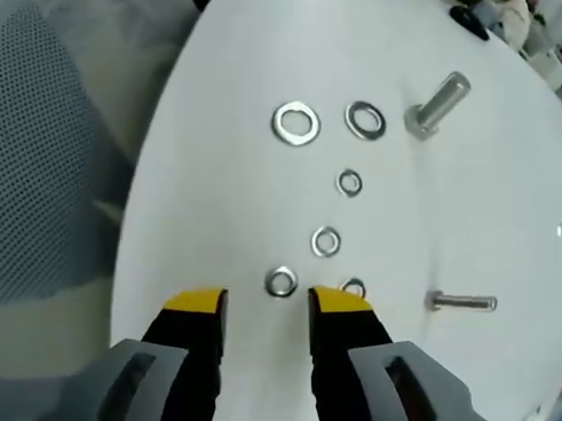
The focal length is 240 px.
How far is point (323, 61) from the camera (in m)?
0.193
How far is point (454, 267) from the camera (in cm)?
13.5
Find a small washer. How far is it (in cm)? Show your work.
Position in the image: (281, 282)
Edges: (264, 282), (297, 282)
Size in the image = 297 - 264 = 33 px
Real size ≈ 1.9 cm
Depth = focal length × real size / size in the image = 240 × 1.9 / 33 = 13.8 cm
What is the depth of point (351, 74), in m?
0.189
